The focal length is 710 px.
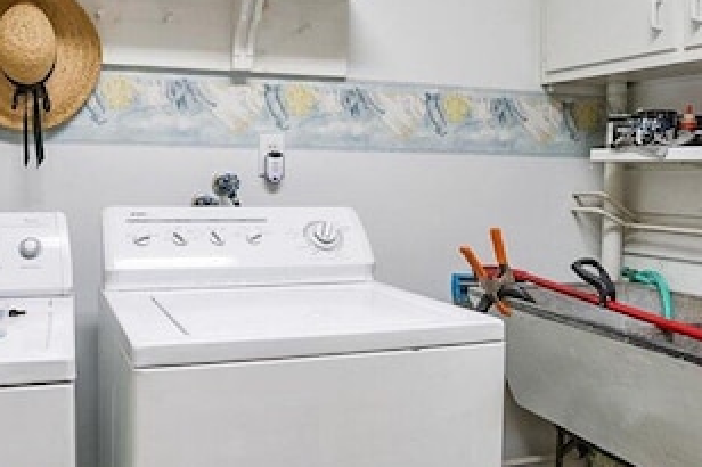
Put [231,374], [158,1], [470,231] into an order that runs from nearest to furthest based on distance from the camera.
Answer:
[231,374], [158,1], [470,231]

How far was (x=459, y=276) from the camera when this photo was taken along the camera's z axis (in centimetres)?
235

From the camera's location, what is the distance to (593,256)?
2.70 metres

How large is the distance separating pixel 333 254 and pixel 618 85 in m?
1.32

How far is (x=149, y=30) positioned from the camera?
196cm

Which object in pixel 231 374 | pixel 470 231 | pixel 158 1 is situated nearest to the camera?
pixel 231 374

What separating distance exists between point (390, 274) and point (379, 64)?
678 mm

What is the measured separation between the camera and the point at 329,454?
131 cm

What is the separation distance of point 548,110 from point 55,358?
1985 mm

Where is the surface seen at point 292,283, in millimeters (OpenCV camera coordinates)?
(-153, 122, 1819)

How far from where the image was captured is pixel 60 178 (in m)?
1.92

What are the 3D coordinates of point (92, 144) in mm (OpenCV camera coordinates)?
(-737, -251, 1941)

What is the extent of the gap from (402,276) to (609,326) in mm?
699

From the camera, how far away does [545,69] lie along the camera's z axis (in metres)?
2.52

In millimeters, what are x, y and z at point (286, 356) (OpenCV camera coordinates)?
(-118, 209, 1264)

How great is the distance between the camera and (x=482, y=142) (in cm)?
248

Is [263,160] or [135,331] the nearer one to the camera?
[135,331]

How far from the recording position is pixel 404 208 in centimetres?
237

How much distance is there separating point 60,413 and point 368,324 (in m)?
0.57

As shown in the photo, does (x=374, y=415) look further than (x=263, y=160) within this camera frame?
No

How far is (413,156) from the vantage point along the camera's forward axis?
2362 mm

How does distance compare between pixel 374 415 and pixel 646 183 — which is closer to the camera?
pixel 374 415

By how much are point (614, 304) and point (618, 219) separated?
0.74 m
